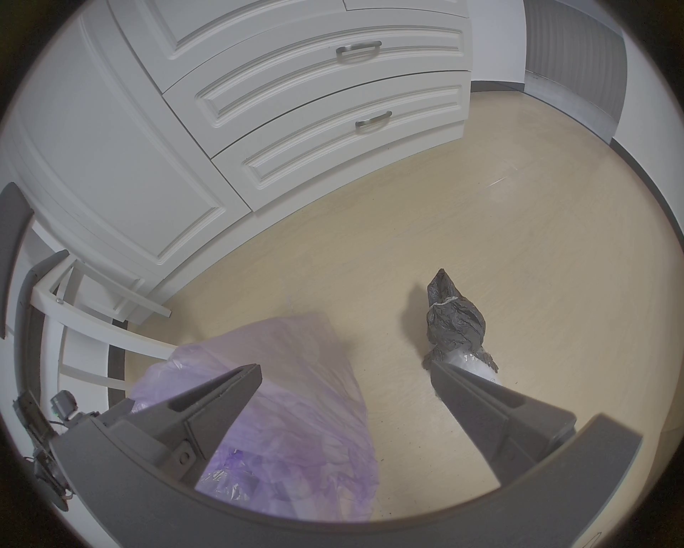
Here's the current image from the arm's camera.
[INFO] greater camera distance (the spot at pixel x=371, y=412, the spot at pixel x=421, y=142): the spot at pixel x=421, y=142
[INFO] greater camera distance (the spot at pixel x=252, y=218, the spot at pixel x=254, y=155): the spot at pixel x=252, y=218
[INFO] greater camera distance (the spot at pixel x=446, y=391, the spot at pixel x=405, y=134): the spot at pixel x=405, y=134
